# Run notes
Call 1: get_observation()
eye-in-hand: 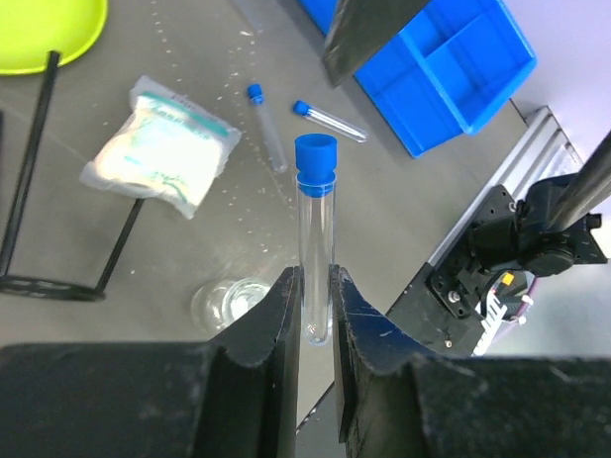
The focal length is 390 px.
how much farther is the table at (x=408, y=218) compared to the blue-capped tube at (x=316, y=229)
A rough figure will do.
31 cm
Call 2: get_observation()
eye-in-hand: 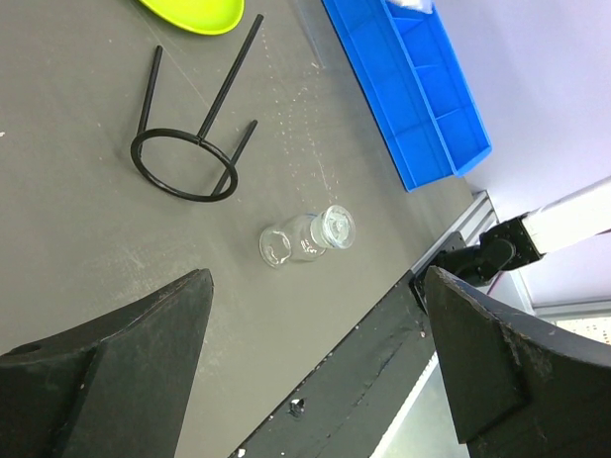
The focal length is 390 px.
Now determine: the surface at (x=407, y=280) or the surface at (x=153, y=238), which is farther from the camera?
The surface at (x=407, y=280)
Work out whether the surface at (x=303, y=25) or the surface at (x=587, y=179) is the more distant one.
The surface at (x=587, y=179)
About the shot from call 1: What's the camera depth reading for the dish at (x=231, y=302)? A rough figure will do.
24 cm
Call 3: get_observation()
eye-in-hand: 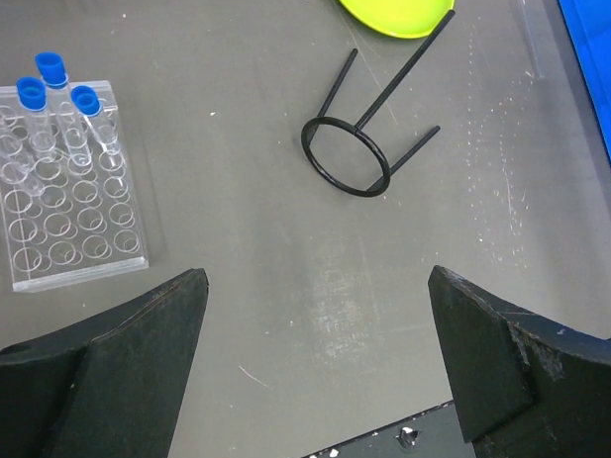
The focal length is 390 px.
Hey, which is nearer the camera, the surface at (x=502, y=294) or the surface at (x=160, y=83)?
The surface at (x=160, y=83)
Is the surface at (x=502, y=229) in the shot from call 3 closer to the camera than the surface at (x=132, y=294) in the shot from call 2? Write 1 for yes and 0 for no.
0
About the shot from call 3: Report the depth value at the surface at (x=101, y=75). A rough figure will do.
30 cm
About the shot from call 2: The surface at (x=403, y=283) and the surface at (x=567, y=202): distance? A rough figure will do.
22 cm
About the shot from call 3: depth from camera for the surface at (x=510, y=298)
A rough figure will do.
38 cm
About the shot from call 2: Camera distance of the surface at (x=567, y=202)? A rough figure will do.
45 cm
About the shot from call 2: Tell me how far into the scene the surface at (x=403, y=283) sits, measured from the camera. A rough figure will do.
53 cm
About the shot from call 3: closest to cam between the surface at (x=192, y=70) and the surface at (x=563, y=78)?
The surface at (x=192, y=70)
